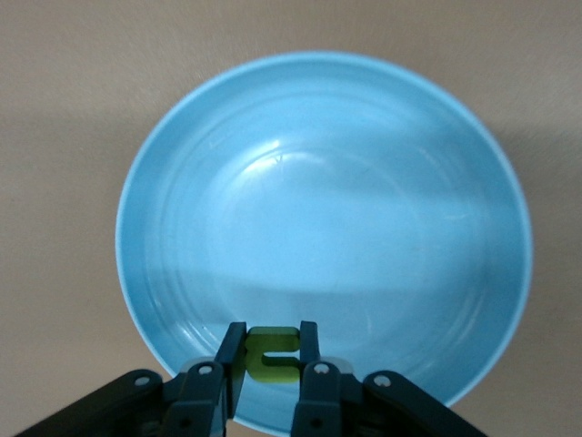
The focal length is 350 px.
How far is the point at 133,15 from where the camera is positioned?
17.5 centimetres

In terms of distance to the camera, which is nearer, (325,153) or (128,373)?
(128,373)

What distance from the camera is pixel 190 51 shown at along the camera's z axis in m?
0.177

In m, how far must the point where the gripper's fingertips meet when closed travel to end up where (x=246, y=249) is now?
0.058

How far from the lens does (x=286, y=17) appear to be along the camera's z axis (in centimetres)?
16.8

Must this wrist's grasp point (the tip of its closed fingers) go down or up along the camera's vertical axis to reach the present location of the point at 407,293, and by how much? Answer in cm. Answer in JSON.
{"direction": "up", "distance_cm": 2.4}

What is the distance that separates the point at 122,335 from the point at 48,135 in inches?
5.05

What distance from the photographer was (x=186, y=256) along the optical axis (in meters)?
0.198

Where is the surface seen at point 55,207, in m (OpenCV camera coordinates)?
(-0.142, -0.009, 0.207)

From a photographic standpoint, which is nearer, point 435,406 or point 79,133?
point 435,406

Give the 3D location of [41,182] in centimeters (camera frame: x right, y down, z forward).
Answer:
(-14.8, -2.3, 20.4)

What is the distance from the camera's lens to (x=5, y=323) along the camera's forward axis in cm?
23.4

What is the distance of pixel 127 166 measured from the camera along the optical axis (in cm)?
19.6

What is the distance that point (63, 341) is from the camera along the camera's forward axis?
0.232 meters

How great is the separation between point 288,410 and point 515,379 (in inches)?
5.22

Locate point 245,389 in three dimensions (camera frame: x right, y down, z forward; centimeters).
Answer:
(-2.8, 9.8, 20.7)

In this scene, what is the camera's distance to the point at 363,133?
6.68 inches

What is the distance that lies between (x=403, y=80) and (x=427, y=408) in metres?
0.119

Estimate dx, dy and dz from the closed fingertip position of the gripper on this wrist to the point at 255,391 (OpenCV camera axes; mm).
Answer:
(-13, 38, 43)

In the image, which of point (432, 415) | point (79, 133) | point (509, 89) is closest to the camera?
point (432, 415)

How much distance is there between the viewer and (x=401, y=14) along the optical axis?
6.38 inches

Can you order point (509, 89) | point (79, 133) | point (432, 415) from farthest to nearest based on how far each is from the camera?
point (79, 133), point (509, 89), point (432, 415)

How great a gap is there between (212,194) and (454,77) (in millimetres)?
133

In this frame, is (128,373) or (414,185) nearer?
(128,373)

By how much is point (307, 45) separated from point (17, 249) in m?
0.212

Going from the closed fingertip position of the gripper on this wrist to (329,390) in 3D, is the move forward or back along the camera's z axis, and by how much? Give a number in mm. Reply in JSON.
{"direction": "back", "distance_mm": 58}

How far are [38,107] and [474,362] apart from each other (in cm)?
26.7
